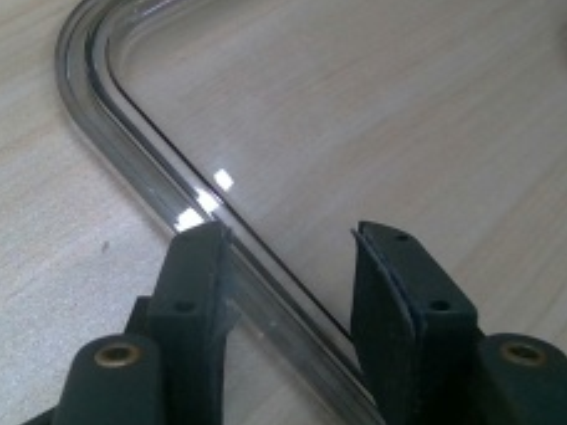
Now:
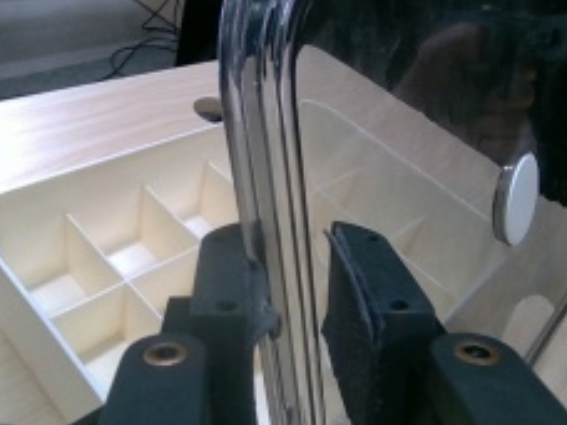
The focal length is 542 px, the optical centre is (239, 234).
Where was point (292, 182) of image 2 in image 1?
moved
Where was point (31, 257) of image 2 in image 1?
out of view
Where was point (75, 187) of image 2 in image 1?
out of view
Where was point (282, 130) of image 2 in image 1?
moved
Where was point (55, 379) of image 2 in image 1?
out of view
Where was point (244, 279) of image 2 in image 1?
on the gripper
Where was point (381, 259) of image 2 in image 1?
on the gripper
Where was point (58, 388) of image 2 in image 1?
out of view
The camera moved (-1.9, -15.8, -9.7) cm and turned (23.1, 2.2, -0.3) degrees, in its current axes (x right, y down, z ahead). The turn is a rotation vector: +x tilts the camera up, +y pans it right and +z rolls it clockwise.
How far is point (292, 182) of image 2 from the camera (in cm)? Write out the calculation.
Match in image 1: it moved, so can't triangulate
Estimated depth ≈ 8.4 cm
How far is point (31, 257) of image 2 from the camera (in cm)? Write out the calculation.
Match in image 1: out of view, so can't triangulate
Estimated depth ≈ 32.2 cm
